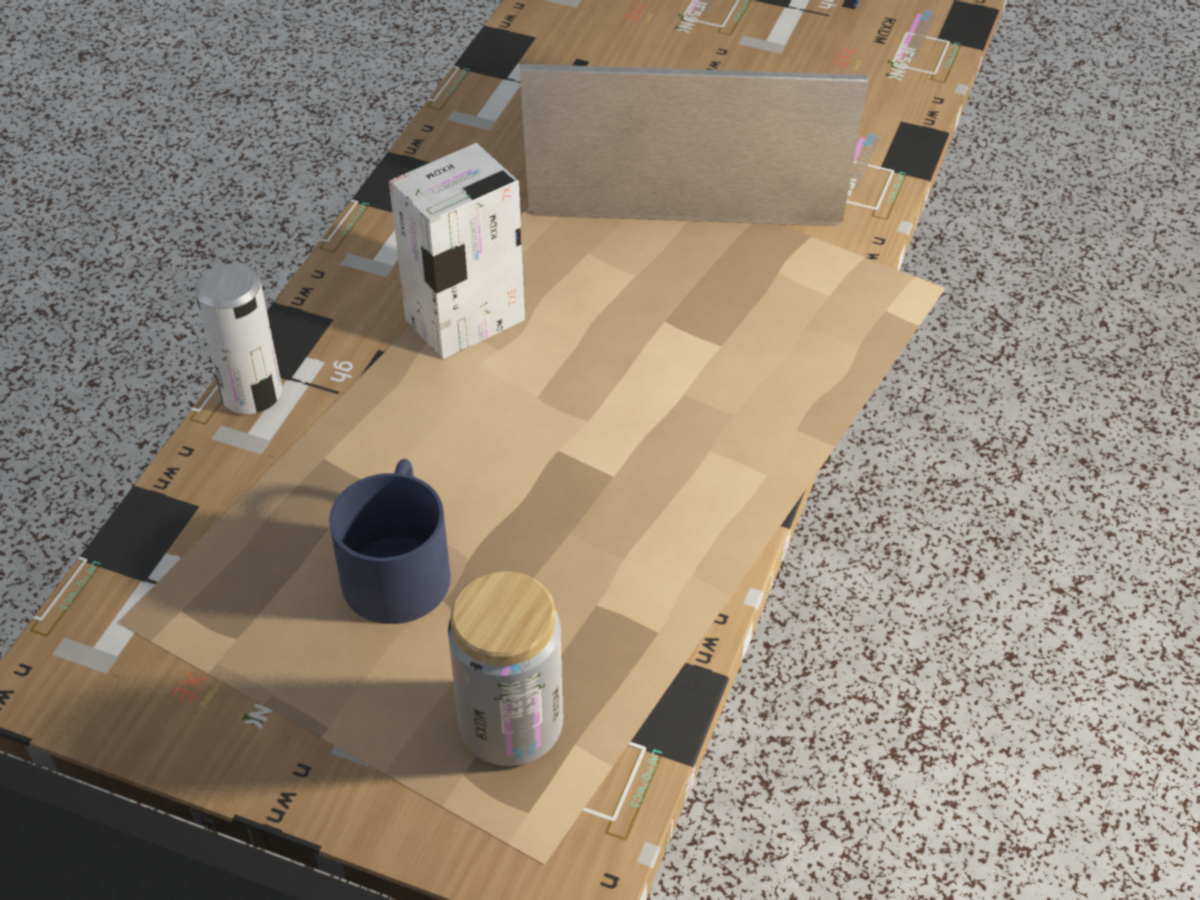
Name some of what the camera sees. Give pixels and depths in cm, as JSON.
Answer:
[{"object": "can", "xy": [239, 338], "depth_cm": 136.4}, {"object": "jar", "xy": [506, 668], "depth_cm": 111.1}]

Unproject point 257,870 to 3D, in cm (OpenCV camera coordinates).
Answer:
(-20.7, 25.4, 99.9)

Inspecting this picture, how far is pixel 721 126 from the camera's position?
1.49m

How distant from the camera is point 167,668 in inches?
49.63

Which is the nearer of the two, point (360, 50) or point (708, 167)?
point (708, 167)

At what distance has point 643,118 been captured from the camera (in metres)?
1.49

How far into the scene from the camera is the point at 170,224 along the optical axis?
9.070 feet

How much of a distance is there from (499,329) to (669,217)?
221 millimetres

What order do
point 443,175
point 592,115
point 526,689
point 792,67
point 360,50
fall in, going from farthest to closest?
1. point 360,50
2. point 792,67
3. point 592,115
4. point 443,175
5. point 526,689

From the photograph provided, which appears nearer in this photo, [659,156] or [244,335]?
[244,335]

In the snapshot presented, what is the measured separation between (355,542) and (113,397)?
130.6 centimetres

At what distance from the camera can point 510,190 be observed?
139.5cm

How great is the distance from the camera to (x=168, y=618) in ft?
4.24

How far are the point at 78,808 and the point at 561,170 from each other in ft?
2.53

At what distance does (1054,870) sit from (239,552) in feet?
3.73

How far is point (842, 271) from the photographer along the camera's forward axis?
156.0cm

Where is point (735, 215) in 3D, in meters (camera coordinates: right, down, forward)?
(0.131, -0.226, 1.595)

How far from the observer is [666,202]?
1584 millimetres
